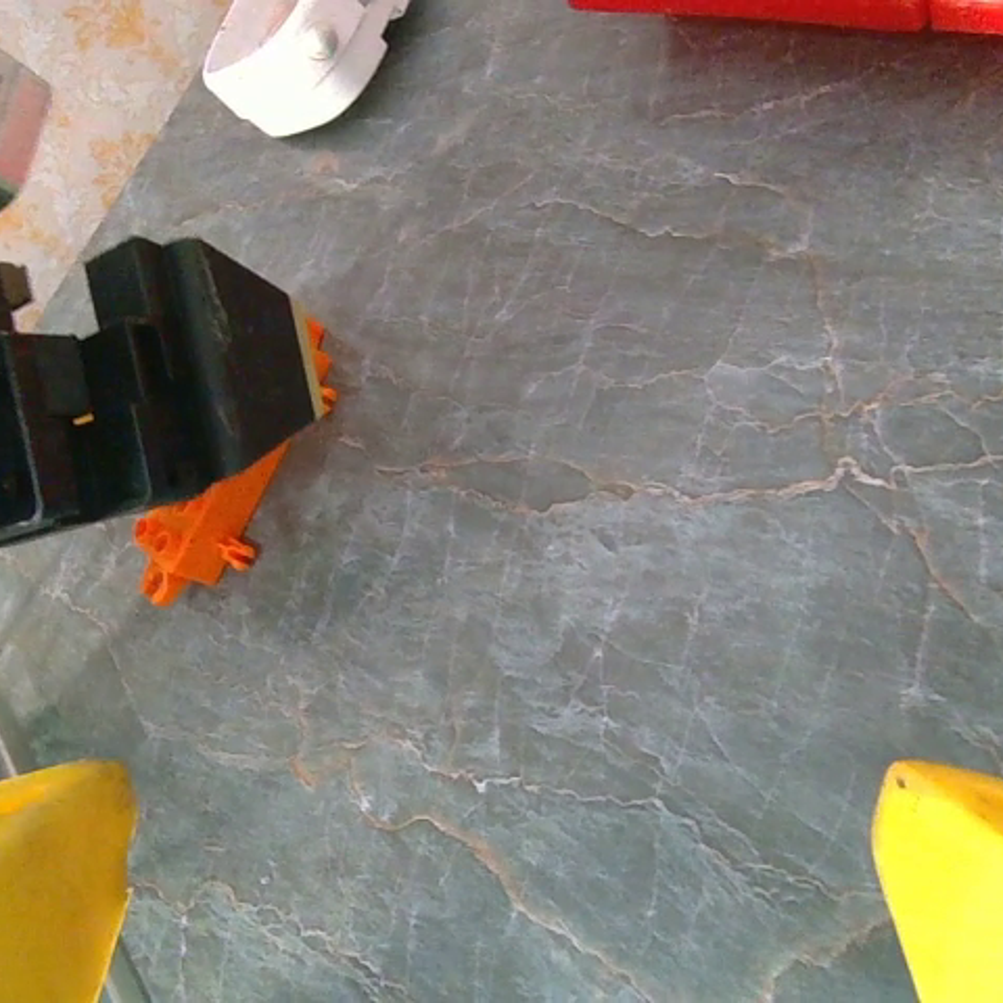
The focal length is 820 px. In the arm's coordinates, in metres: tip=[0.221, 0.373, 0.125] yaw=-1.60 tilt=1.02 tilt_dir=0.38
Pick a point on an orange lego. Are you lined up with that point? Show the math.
Orange lego: pixel (191, 542)
Going straight down, the gripper lands at: (775, 837)
Gap right in the image ≈ -0.183 m
Gap up in the image ≈ 0.100 m
Image right, in the arm's axes = (cos(yaw), sin(yaw)) = (cos(-1.60), sin(-1.60)) = (-0.029, -1.000)
Image up, in the arm's axes = (-sin(yaw), cos(yaw)) = (1.000, -0.029)
Move = gap right × image right + gap up × image up = -0.183 × (-0.029, -1.000) + 0.100 × (1.000, -0.029) = (0.105, 0.180) m
New position = tip + move = (0.221, 0.373) + (0.105, 0.180) = (0.326, 0.553) m
Length of the move = √(0.105² + 0.180²) = 0.208 m
Lined up (within 0.02 m)? 0.208 ≥ 0.02, so no
